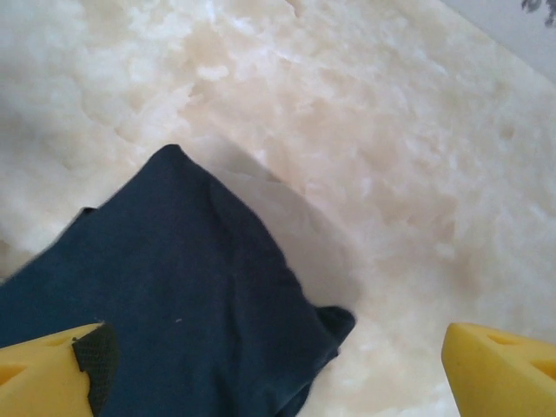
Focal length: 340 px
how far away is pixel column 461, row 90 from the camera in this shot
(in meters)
0.309 meters
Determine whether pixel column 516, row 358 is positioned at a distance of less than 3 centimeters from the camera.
No
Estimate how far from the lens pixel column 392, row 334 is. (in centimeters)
24.6 centimeters
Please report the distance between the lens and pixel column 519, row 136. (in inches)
11.9 inches
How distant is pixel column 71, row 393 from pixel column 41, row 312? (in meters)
0.149 meters
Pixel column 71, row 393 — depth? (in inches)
3.0 inches
